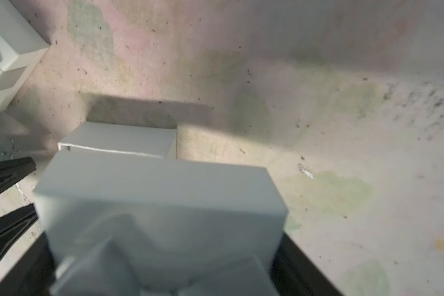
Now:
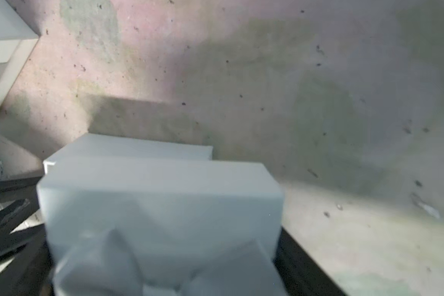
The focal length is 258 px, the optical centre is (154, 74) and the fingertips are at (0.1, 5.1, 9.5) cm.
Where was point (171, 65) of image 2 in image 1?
[152, 74]
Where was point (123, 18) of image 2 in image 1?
[117, 38]
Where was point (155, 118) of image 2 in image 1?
[139, 111]
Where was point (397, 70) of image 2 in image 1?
[293, 89]
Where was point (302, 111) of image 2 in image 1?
[237, 111]
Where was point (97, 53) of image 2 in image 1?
[96, 61]
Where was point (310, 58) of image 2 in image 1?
[243, 77]
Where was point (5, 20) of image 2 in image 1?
[26, 35]
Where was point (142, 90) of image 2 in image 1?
[130, 91]
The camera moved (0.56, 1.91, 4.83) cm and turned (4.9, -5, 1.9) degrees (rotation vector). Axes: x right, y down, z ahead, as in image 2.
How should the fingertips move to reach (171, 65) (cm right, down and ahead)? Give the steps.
Same point in image 1: (152, 74)
Lens distortion: small
Without the rotation = (152, 74) rotated by (-4.9, 5, -1.9) degrees = (175, 96)
Shift in y = 96 - 65 = 31 px
Pixels from centre = 96 - 74 = 22 px
Depth = (focal length * move down - pixels from centre * move ahead) / shift = (258 * 1.91 - 22 * 4.83) / 31 = (492.78 - 106.26) / 31 = 386.52 / 31 = 12.5 cm
Right of the camera = (x - centre x) * depth / focal length = (171 - 154) * 12.5 / 258 = 0.8 cm
Down from the camera = (y - centre y) * depth / focal length = (65 - 74) * 12.5 / 258 = -0.4 cm
From the fingertips = (right, down, depth) - fingertips = (0.8, -0.4, 12.5) - (0.1, 5.1, 9.5) = (0.7, -5.5, 3.0) cm
Between the fingers? no
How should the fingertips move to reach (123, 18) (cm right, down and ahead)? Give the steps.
Same point in image 1: (117, 38)
Lens distortion: small
Without the rotation = (117, 38) rotated by (-4.9, 5, -1.9) degrees = (139, 61)
Shift in y = 61 - 18 = 43 px
Pixels from centre = 61 - 74 = -13 px
Depth = (focal length * move down - pixels from centre * move ahead) / shift = (258 * 1.91 - (-13) * 4.83) / 43 = (492.78 - (-62.79)) / 43 = 555.57 / 43 = 12.9 cm
Right of the camera ≈ -1.6 cm
Down from the camera ≈ -2.6 cm
From the fingertips = (right, down, depth) - fingertips = (-1.6, -2.6, 12.9) - (0.1, 5.1, 9.5) = (-1.7, -7.7, 3.4) cm
Between the fingers? no
